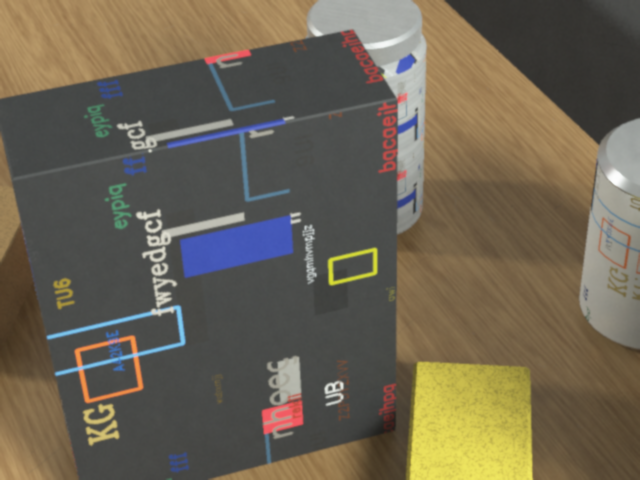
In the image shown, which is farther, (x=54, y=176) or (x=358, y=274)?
(x=358, y=274)

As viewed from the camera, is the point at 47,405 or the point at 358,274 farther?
the point at 47,405

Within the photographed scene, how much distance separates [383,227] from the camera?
625 mm

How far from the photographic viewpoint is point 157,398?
0.649 meters

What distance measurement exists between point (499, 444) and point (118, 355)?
0.620 ft

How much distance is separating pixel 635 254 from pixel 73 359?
291mm

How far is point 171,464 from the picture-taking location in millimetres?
680

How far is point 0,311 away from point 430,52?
1.244 feet

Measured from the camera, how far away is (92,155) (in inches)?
21.95

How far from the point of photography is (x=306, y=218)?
23.91 inches

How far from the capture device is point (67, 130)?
0.571 metres

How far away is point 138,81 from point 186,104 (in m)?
0.029

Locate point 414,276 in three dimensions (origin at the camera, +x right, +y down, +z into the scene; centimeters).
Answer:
(5.5, 2.1, 80.7)

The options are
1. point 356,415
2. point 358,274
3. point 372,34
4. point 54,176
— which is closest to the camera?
point 54,176

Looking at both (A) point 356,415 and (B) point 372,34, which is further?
(B) point 372,34

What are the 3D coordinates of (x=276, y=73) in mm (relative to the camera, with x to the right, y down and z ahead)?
(-19, -72, 598)

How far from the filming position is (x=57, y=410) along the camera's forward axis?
2.414ft

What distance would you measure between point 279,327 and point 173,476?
10.2 centimetres

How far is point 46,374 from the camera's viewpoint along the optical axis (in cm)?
75.6

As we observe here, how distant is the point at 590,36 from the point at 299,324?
31.25 inches

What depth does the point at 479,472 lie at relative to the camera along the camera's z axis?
65.7 centimetres

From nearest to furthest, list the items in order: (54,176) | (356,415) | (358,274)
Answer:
(54,176)
(358,274)
(356,415)

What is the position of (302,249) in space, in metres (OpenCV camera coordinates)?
(-0.008, 0.004, 0.618)
